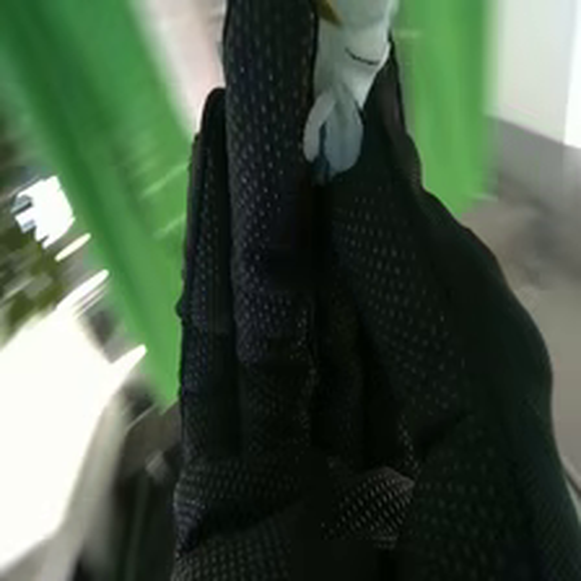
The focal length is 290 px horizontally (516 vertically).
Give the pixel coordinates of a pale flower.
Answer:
(341,97)

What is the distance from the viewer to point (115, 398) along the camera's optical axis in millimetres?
2945

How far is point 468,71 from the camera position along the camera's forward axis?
1.38 metres

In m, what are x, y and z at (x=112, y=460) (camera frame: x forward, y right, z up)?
(2.622, -1.628, -0.872)

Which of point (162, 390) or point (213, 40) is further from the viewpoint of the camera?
point (162, 390)

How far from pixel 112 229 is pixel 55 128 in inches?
10.35

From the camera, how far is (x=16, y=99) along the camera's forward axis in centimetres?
97.6

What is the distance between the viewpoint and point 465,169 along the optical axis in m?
1.56

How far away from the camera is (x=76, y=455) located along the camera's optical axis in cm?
240.7

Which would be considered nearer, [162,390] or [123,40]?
[123,40]

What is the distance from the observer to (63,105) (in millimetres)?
1040

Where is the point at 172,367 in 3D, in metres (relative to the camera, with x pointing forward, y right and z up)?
(1.445, -0.597, -0.218)

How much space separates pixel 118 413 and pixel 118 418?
0.129 ft

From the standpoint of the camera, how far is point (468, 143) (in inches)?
59.45

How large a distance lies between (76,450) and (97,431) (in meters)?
0.21

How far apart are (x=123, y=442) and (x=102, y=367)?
1.526 ft

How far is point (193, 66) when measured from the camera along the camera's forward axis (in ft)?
1.96

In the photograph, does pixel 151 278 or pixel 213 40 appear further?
pixel 151 278
